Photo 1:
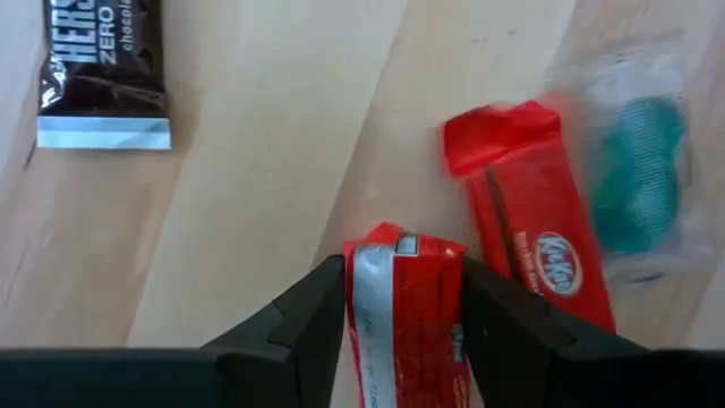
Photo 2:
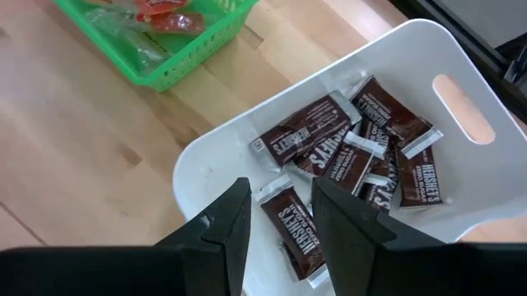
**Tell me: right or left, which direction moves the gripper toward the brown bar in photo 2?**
right

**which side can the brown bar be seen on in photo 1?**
left

